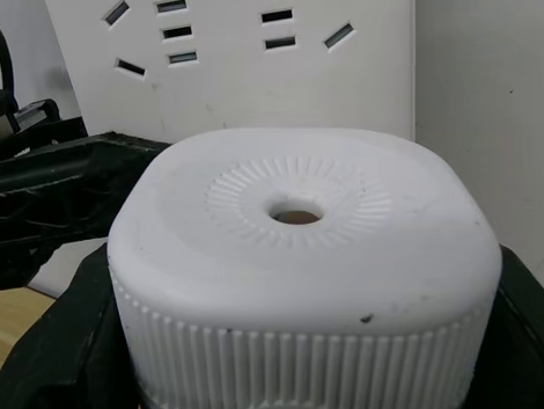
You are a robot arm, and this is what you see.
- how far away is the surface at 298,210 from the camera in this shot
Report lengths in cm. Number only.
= 7.7
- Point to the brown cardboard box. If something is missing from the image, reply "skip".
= skip
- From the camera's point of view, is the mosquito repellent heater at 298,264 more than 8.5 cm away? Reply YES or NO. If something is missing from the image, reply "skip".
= NO.
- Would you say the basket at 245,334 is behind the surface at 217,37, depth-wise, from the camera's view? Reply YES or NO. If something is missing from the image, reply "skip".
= skip
